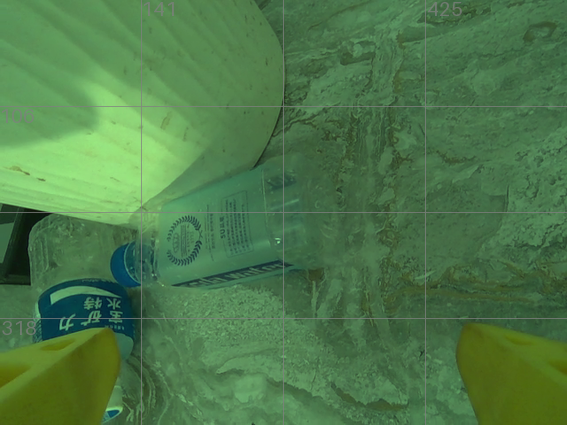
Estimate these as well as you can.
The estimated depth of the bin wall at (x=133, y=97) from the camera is 17 centimeters.
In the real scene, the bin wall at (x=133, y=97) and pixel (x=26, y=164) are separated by 6 centimeters, point to point.
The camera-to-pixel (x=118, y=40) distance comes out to 15 centimeters.
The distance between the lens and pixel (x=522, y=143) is 17 centimeters.
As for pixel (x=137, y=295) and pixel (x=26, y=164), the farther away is pixel (x=137, y=295).
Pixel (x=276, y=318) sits 21 centimeters from the camera.
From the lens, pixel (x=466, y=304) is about 17 centimeters away.
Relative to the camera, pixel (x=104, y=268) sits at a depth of 30 centimeters.
